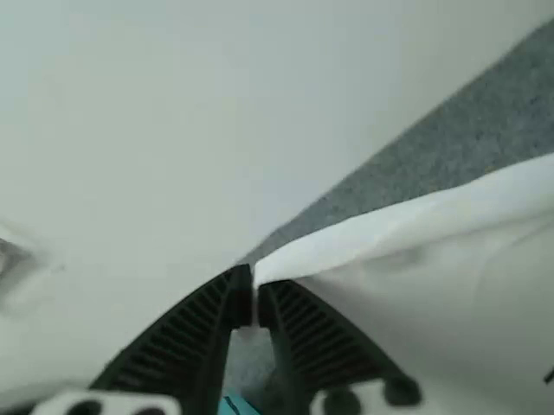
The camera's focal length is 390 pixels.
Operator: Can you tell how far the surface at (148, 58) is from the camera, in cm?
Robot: Approx. 41.5 cm
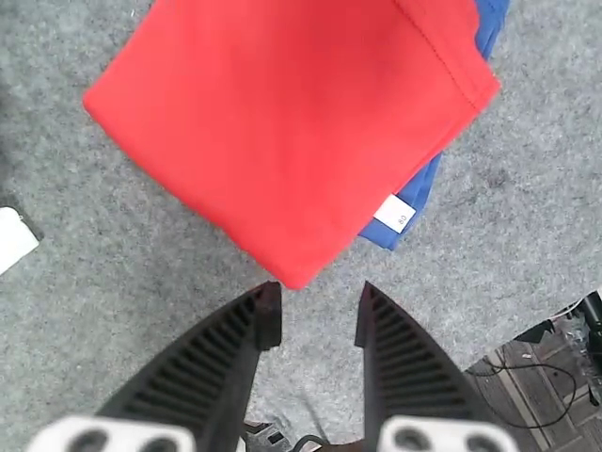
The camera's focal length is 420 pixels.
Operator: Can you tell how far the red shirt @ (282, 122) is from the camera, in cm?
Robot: Approx. 20.7 cm
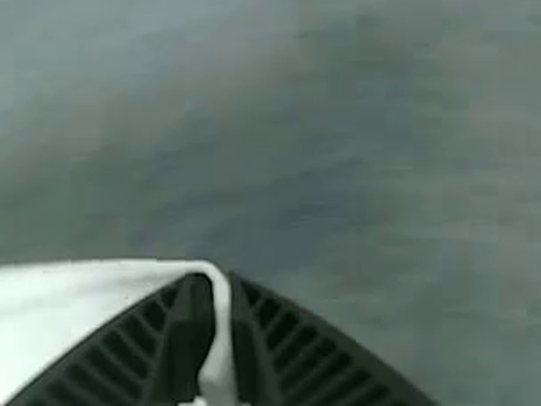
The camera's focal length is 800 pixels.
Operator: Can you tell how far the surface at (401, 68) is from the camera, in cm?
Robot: Approx. 36.6 cm
